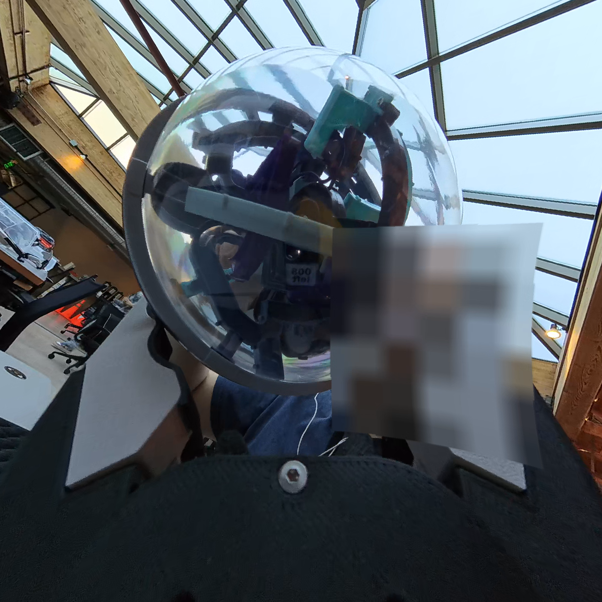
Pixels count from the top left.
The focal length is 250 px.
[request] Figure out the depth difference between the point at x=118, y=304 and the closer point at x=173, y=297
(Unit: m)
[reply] Approximately 4.83 m.
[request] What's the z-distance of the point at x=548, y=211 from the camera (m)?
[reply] The camera is 2.81 m from the point at x=548, y=211.
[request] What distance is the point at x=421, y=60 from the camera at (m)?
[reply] Close to 3.16 m.
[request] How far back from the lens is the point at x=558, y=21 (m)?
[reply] Around 2.02 m.
